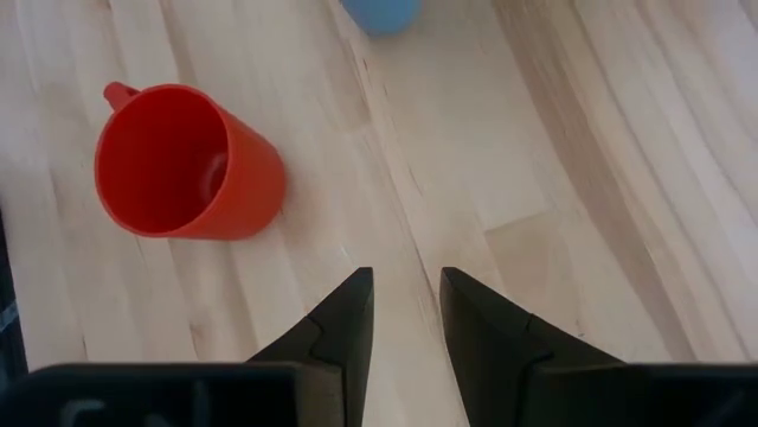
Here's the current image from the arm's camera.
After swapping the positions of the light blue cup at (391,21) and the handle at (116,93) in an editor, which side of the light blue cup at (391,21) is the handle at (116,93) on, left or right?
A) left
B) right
B
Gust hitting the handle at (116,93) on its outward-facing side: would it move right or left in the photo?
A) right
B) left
A
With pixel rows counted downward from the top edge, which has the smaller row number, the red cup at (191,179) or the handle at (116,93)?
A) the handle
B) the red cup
A
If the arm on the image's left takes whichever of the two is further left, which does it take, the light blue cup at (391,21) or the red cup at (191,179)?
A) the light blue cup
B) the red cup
B
